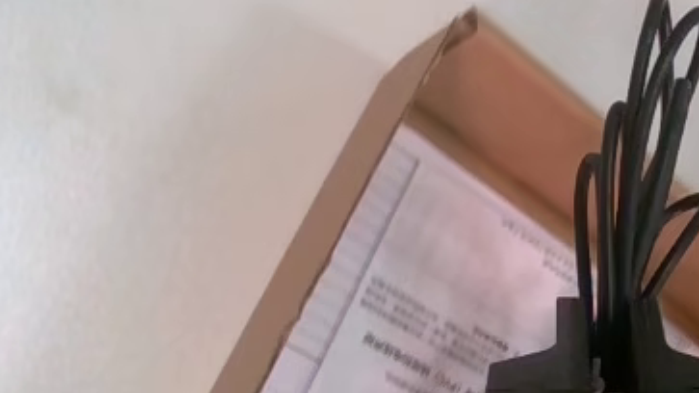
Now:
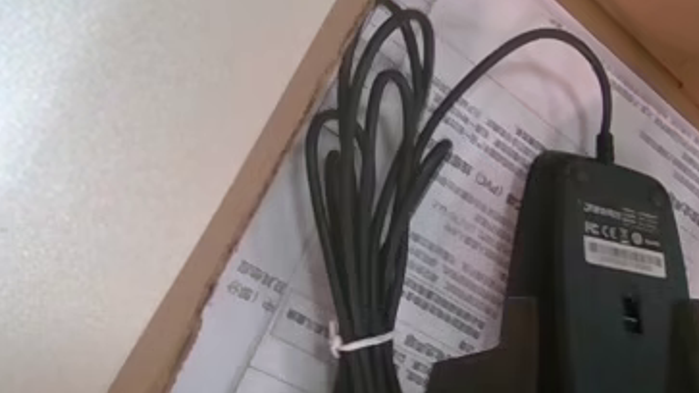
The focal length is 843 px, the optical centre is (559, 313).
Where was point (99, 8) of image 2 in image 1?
[81, 254]
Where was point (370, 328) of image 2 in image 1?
moved
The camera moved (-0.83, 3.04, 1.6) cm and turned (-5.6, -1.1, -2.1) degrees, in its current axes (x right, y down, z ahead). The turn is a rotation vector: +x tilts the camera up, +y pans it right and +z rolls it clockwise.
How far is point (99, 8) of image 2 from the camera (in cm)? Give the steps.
Same point in image 1: (81, 254)
Lens distortion: small
Corrected for the turn = (81, 254) rotated by (5.6, 1.1, 2.1) degrees = (100, 154)
Parallax in y = 154 - 8 = 146 px
Pixels from centre = 154 - 313 = -159 px
Depth = (focal length × move down - pixels from centre × move ahead) / parallax = (843 × 3.04 - (-159) × 1.6) / 146 = (2562.72 - (-254.4)) / 146 = 2817.12 / 146 = 19.3 cm
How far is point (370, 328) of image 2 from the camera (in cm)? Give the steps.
Same point in image 1: it moved, so can't triangulate
Depth ≈ 20.9 cm
